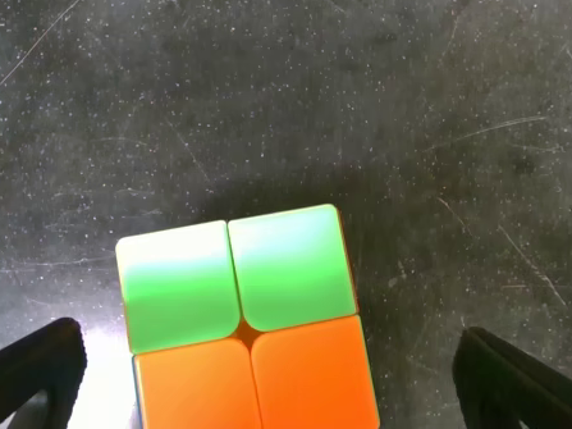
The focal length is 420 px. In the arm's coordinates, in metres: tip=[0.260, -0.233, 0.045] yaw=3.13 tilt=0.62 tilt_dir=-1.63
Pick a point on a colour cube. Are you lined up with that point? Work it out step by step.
Colour cube: pixel (238, 316)
Spot straight below the gripper: (271, 331)
Gap right in the image ≈ -0.008 m
Gap up in the image ≈ 0.005 m
Image right, in the arm's axes = (cos(yaw), sin(yaw)) = (cos(3.13), sin(3.13)) = (-1.000, 0.012)
Image up, in the arm's axes = (-sin(yaw), cos(yaw)) = (-0.012, -1.000)
Move = gap right × image right + gap up × image up = -0.008 × (-1.000, 0.012) + 0.005 × (-0.012, -1.000) = (0.008, -0.005) m
Goal = tip + move = (0.260, -0.233) + (0.008, -0.005) = (0.268, -0.238) m
Distance to move = √(0.008² + (-0.005)²) = 0.009 m
Lined up (within 0.02 m)? 0.009 < 0.02, so yes
